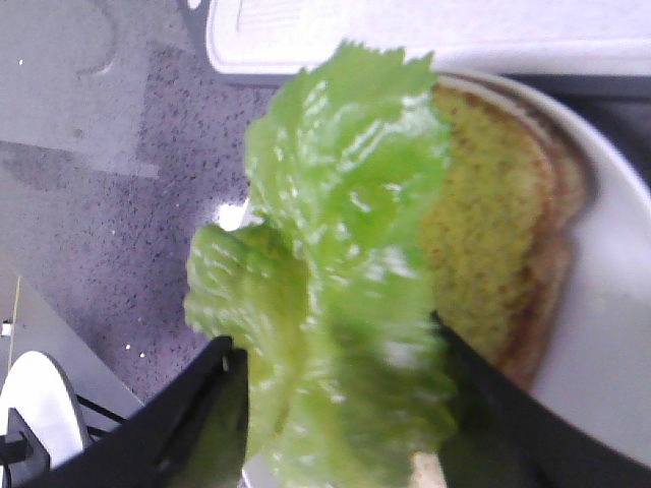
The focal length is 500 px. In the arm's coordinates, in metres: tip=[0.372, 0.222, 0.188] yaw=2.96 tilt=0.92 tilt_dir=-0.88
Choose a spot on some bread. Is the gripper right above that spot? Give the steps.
Bread: at (514, 190)
Spot straight below the gripper: (335, 369)
Error right in the picture ≈ 0.029 m
Error up in the picture ≈ 0.044 m
Picture right, in the arm's axes = (cos(yaw), sin(yaw)) = (cos(2.96), sin(2.96)) = (-0.984, 0.181)
Picture up, in the arm's axes = (-sin(yaw), cos(yaw)) = (-0.181, -0.984)
Move = error right * picture right + error up * picture up = 0.029 * (-0.984, 0.181) + 0.044 * (-0.181, -0.984) = (-0.037, -0.038) m
Target = tip + move = (0.372, 0.222) + (-0.037, -0.038) = (0.335, 0.184) m
Length of the move = sqrt((-0.037)^2 + (-0.038)^2) = 0.053 m
Lined up (within 0.02 m)? 0.053 >= 0.02, so no
